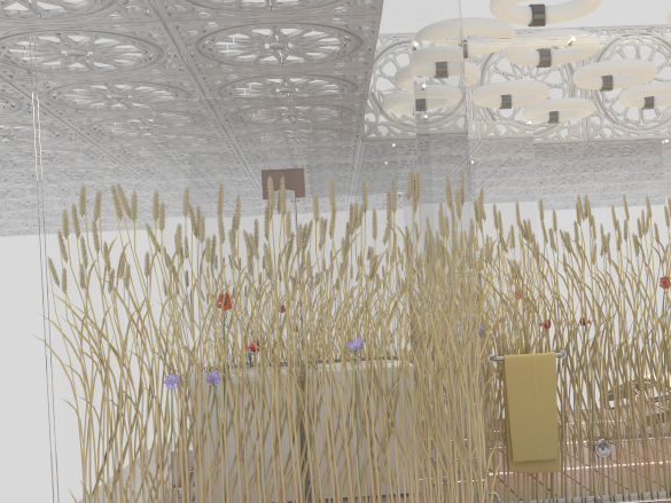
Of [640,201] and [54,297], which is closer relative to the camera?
[54,297]

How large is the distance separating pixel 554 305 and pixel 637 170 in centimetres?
89

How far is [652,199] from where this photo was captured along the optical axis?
219 inches

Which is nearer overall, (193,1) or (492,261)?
(193,1)

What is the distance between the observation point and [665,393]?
5502mm

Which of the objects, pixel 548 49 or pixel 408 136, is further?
pixel 548 49

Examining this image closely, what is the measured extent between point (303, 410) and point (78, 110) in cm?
155

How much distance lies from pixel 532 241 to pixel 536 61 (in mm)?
997

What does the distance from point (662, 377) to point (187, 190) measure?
113 inches

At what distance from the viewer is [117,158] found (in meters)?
4.31

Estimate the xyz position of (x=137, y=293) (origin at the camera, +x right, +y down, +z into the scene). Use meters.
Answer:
(-0.82, 0.18, 4.28)

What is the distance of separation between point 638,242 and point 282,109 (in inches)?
91.4

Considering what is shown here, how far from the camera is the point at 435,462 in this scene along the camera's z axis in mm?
4239

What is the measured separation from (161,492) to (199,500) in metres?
0.16

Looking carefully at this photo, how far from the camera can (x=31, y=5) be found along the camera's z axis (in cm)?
435

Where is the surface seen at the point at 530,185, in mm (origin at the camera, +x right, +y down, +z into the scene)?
(1075, -367, 5573)

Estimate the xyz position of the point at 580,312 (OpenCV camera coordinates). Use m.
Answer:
(1.35, 0.33, 5.53)

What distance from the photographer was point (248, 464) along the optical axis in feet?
13.9

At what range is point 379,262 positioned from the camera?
429 cm

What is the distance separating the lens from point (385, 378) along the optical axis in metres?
4.26

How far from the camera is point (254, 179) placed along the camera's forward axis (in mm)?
4308
